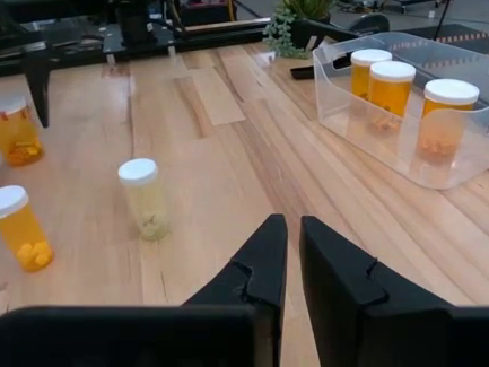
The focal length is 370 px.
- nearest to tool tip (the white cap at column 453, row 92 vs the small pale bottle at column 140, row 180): the small pale bottle
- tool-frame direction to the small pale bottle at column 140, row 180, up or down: down
